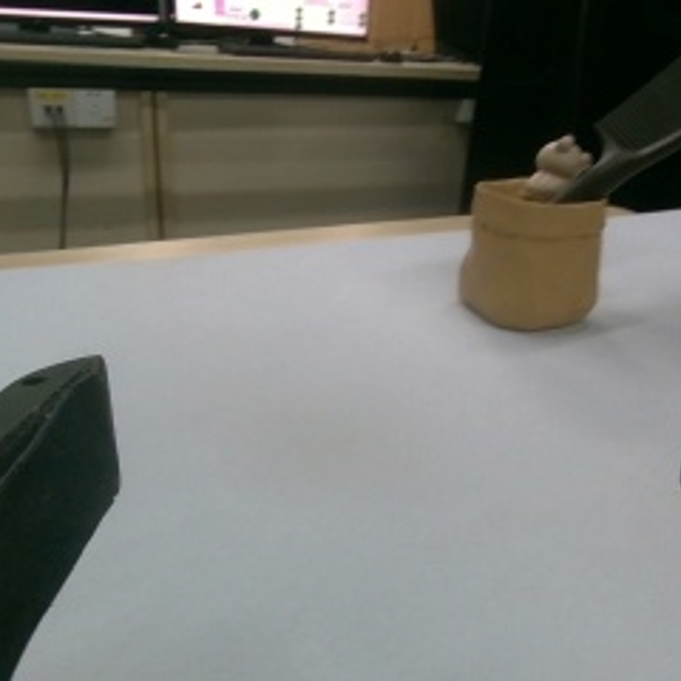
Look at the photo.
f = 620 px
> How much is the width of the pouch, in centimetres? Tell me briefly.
7.4 centimetres or so.
